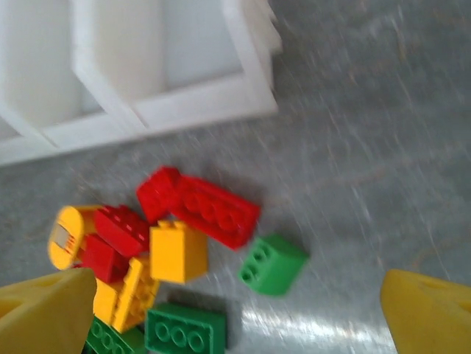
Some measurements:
Compared to 3 centimetres, is the yellow lego seen at (179, 246) wider? Yes or no? Answer: Yes
Who's farther from the camera here, the yellow brick seen at (105, 300) or the green lego seen at (272, 265)? Answer: The yellow brick
